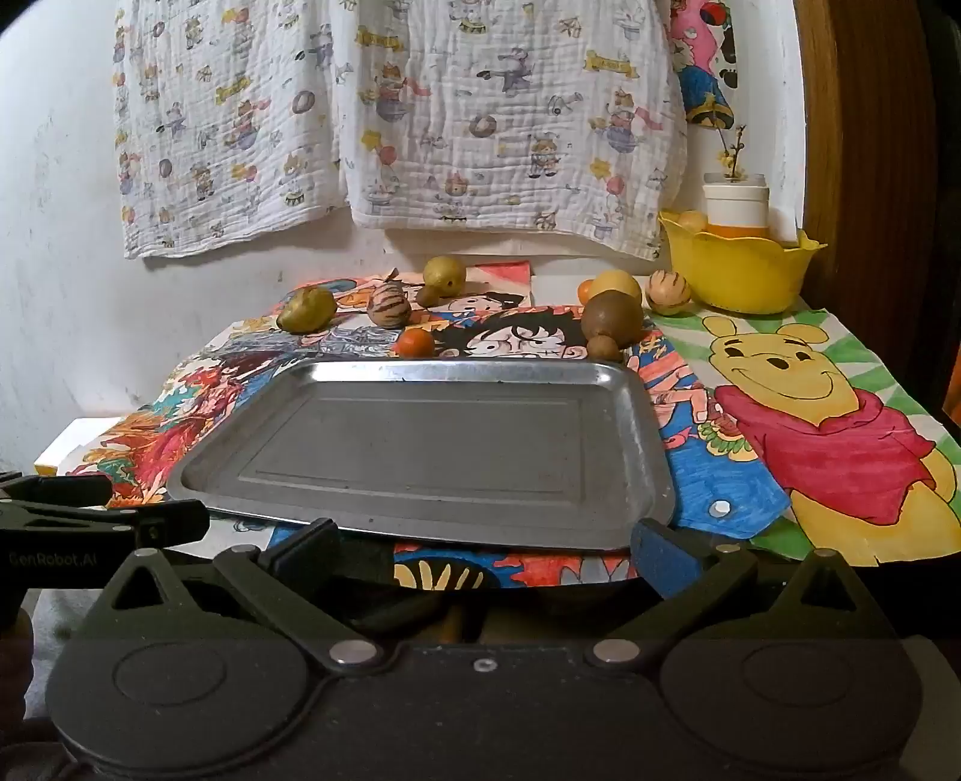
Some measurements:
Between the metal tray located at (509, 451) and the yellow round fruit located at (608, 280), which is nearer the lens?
the metal tray
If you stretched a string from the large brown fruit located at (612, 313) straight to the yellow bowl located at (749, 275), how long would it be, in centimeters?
18.5 centimeters
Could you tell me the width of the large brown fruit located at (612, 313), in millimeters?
57 millimeters
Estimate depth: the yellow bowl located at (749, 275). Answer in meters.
0.413 meters
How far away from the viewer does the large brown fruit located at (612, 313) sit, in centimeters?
38.6 centimeters
